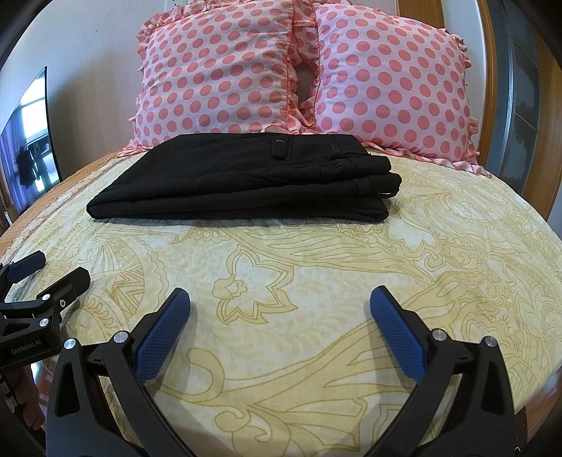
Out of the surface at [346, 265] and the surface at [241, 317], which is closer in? The surface at [241, 317].
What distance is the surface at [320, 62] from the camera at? ~365 mm.
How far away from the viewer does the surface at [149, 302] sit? ~106 mm.
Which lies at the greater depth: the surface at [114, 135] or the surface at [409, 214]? The surface at [114, 135].
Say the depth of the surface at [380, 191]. ~167 mm.
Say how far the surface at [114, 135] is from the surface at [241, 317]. ~821 mm.
